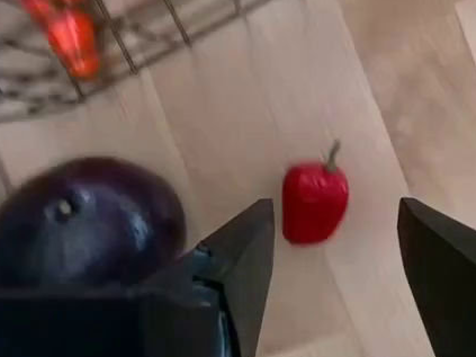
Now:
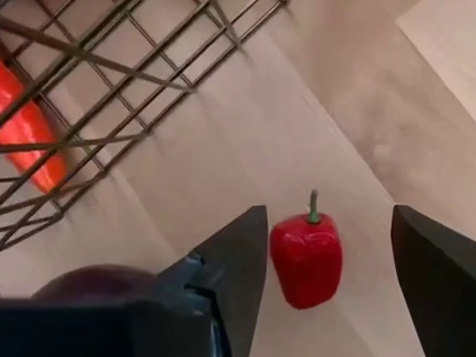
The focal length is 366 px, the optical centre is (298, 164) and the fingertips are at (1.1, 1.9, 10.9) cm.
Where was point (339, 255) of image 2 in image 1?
[344, 206]
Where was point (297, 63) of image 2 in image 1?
[349, 16]
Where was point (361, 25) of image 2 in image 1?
out of view
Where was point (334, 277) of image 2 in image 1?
[334, 223]
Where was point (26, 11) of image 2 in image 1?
out of view
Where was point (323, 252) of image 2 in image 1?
[331, 200]
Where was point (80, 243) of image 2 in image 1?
[93, 133]
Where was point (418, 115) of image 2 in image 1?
[447, 99]
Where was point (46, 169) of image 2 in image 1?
[80, 53]
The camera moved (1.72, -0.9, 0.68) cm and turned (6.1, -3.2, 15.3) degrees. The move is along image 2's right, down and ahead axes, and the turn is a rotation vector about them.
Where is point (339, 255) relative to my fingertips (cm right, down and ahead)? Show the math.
In image 1: (344, 206)
Lens distortion: small
Corrected for the turn = (344, 206) rotated by (-6.1, 3.2, -15.3) degrees = (381, 229)
Parallax in x = 381 - 339 = 42 px
Pixels from centre = 381 - 298 = 83 px
Depth = (focal length * move right - pixels from centre * move ahead) / parallax = (366 * 1.72 - 83 * 0.68) / 42 = (629.52 - 56.44) / 42 = 573.08 / 42 = 13.6 cm
Right of the camera = (x - centre x) * depth / focal length = (339 - 298) * 13.6 / 366 = 1.5 cm
Down from the camera = (y - centre y) * depth / focal length = (255 - 164) * 13.6 / 366 = 3.4 cm
From the fingertips = (right, down, depth) - fingertips = (1.5, 3.4, 13.6) - (1.1, 1.9, 10.9) = (0.4, 1.5, 2.7) cm
Would closing now pinch that exact spot? no
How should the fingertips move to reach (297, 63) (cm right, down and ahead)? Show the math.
In image 1: (349, 16)
Lens distortion: small
Corrected for the turn = (349, 16) rotated by (-6.1, 3.2, -15.3) degrees = (333, 48)
Parallax in x = 333 - 297 = 36 px
Pixels from centre = 333 - 298 = 35 px
Depth = (focal length * move right - pixels from centre * move ahead) / parallax = (366 * 1.72 - 35 * 0.68) / 36 = (629.52 - 23.8) / 36 = 605.72 / 36 = 16.8 cm
Right of the camera = (x - centre x) * depth / focal length = (297 - 298) * 16.8 / 366 = 0.0 cm
Down from the camera = (y - centre y) * depth / focal length = (63 - 164) * 16.8 / 366 = -4.6 cm
From the fingertips = (right, down, depth) - fingertips = (0.0, -4.6, 16.8) - (1.1, 1.9, 10.9) = (-1.1, -6.5, 5.9) cm
Would closing now pinch that exact spot? no
